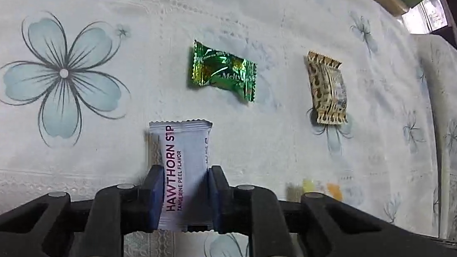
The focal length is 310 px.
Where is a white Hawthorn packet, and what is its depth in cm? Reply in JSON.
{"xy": [184, 141], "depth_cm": 15.5}
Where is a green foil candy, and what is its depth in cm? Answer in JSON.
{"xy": [217, 68], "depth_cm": 21.8}
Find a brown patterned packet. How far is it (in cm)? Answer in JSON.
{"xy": [328, 89], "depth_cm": 27.5}
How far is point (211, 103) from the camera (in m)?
0.222
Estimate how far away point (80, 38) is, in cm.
18.4
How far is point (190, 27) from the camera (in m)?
0.229
